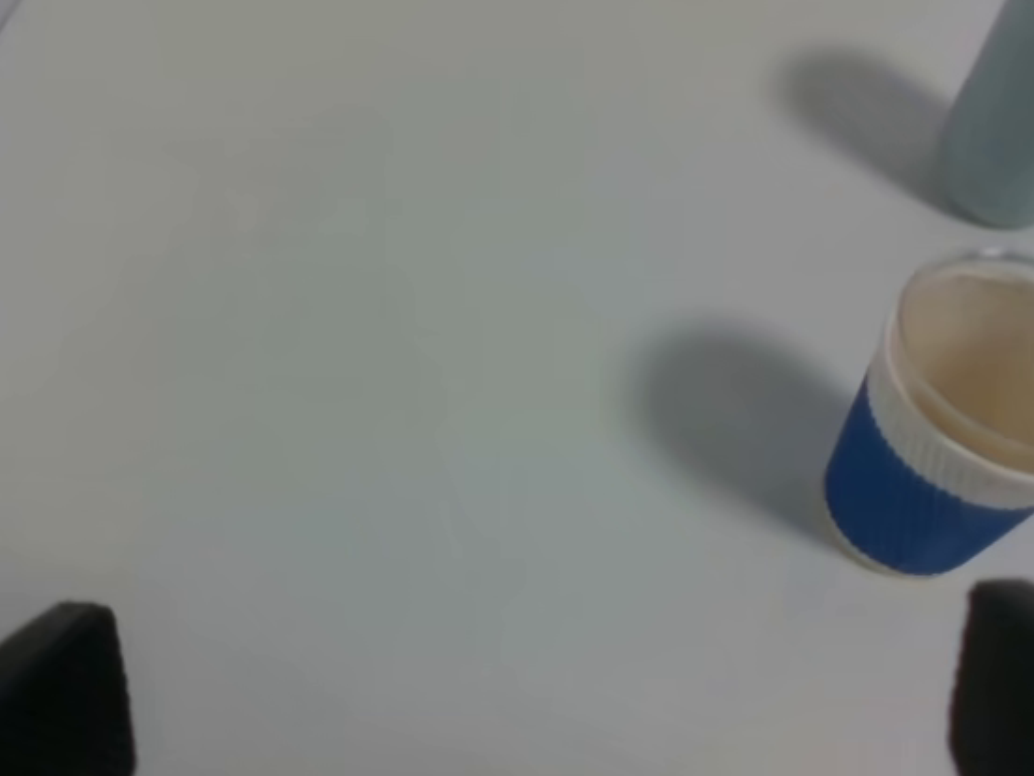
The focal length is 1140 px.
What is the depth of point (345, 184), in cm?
55.3
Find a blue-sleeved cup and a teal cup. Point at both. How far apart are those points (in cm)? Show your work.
Blue-sleeved cup: at (946, 450), depth ≈ 36.0 cm
Teal cup: at (1008, 109), depth ≈ 49.3 cm
Gap in the image plane ≈ 16.3 cm
Depth gap = 49.3 − 36.0 = 13.3 cm
Total distance = √(gap in the image plane² + depth gap²) = √(16.3² + 13.3²) = 21.0 cm
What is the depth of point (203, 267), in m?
0.522
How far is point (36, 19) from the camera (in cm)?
62.5
